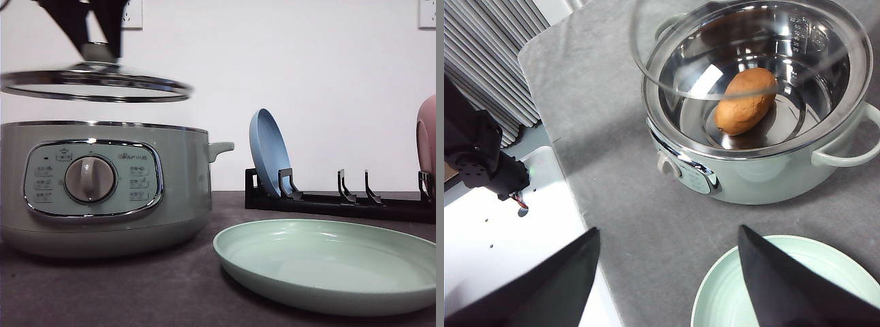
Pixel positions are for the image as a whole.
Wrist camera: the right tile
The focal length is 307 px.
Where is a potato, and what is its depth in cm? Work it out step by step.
Location: (743, 101)
Edge pixels: (726, 133), (765, 69)
Apparent size = sqrt((765 - 726)**2 + (133 - 69)**2) = 75 px
True size ~ 8.9 cm
Distance = focal length * true size / apparent size = 307 * 8.9 / 75 = 36.4 cm
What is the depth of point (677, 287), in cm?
37.8
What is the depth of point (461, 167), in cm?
41.5
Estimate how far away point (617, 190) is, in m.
0.467
